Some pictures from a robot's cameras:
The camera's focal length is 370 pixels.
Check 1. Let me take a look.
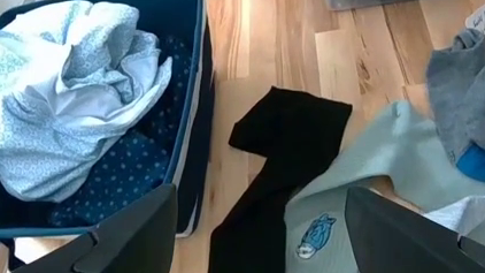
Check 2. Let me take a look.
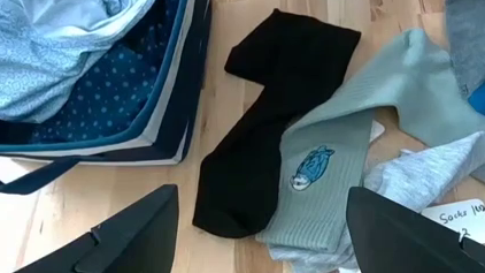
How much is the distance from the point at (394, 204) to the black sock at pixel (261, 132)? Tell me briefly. That's roughly 257 mm.
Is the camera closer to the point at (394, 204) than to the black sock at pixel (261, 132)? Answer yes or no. yes
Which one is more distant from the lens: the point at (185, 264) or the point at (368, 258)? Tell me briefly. The point at (185, 264) is further.
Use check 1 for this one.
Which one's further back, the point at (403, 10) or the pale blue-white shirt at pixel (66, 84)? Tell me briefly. The point at (403, 10).
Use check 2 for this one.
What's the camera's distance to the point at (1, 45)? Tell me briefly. It's 300 mm away.
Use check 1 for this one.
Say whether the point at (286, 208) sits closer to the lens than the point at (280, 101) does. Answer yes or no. yes
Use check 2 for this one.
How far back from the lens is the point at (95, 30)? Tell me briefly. I'd say 318 mm.
